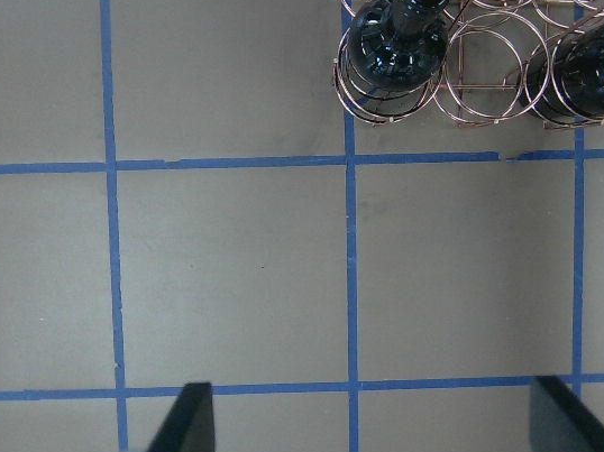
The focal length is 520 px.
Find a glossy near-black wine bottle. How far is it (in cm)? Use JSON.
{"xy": [397, 31], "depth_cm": 32.9}
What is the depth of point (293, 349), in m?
0.545
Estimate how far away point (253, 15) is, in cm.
52.2
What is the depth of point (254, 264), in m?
0.538
